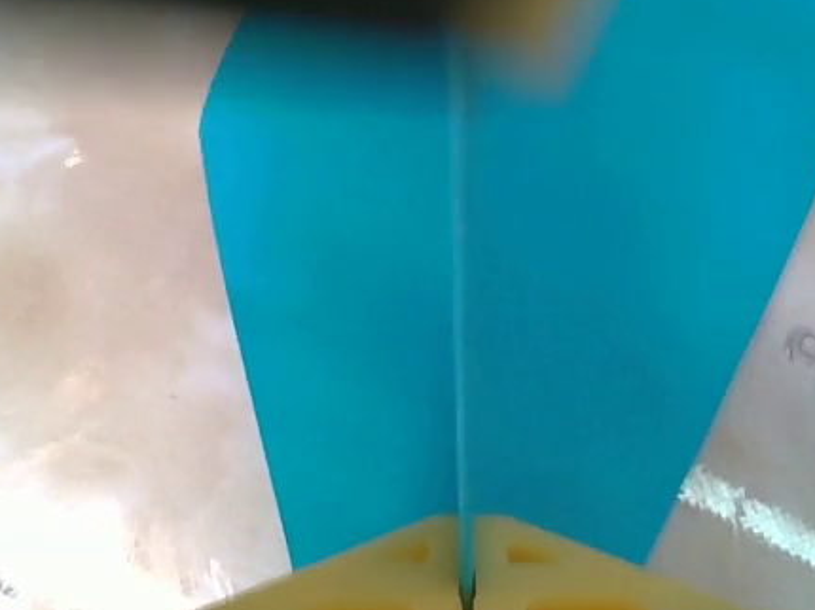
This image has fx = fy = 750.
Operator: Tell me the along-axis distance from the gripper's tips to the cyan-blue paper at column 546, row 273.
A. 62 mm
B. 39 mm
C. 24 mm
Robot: B
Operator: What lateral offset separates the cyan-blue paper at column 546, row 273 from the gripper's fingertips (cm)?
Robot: 1.2 cm right
